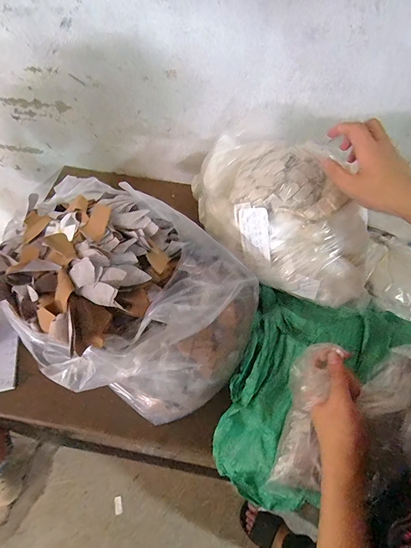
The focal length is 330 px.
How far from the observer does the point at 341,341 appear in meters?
0.522

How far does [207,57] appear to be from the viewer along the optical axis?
0.732 m

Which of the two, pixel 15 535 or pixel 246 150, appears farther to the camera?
pixel 15 535

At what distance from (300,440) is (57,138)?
100.3cm

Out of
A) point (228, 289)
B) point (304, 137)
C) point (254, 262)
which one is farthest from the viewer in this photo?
point (304, 137)

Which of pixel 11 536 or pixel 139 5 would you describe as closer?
pixel 139 5

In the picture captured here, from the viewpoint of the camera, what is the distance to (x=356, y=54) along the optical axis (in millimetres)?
671

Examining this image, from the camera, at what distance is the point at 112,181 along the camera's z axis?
1045 mm

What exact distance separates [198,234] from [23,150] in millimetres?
831

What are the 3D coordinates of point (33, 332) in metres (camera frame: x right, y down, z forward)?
(-0.263, 0.089, 0.503)

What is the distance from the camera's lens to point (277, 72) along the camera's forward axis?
72.9 cm

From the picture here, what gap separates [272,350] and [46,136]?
91.0cm

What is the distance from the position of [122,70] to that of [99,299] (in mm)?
619

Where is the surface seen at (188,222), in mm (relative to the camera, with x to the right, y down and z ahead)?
(-28, -83, 530)

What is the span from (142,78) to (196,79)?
13.6cm

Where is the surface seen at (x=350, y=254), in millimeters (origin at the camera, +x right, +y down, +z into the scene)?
(238, -33, 539)

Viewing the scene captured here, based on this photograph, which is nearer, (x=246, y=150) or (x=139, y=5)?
(x=246, y=150)

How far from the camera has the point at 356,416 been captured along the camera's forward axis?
0.386 m

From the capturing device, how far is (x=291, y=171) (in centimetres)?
50.6

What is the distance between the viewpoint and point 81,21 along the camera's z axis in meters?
0.715

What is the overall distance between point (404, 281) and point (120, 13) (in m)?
0.787

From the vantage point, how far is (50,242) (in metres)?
0.472

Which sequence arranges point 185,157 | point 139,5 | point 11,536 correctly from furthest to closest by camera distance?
point 11,536
point 185,157
point 139,5
